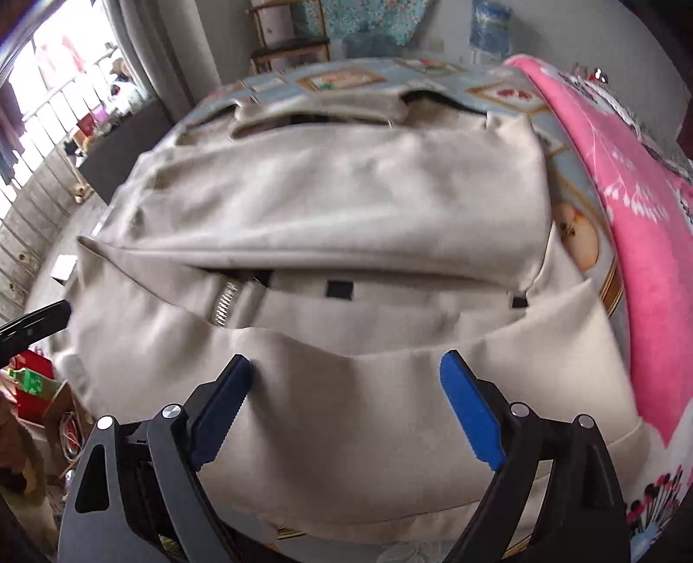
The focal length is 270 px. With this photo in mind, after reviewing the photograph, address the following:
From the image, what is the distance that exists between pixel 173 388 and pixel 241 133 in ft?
0.869

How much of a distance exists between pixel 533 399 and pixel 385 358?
88 millimetres

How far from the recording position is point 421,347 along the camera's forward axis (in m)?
0.134

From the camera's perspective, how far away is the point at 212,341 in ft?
0.452

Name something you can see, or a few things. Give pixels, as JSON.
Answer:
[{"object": "bright window", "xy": [52, 95]}]

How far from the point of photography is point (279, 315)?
14.8cm

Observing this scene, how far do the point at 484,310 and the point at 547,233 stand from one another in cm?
7.1

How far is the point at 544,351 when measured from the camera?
0.380ft

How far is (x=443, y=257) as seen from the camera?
147 mm

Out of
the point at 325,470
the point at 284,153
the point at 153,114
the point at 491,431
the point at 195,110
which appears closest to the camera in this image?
the point at 491,431

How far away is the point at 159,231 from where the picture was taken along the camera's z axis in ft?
0.631

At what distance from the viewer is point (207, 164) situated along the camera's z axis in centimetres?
23.4

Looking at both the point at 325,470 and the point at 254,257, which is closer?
the point at 325,470

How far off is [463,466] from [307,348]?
3.90 inches

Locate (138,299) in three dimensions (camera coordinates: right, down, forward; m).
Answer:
(-0.155, 0.009, 0.158)

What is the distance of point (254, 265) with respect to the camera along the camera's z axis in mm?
160

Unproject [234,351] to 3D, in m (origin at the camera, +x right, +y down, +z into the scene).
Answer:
(-0.058, 0.034, 0.131)

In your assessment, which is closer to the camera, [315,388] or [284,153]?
[315,388]
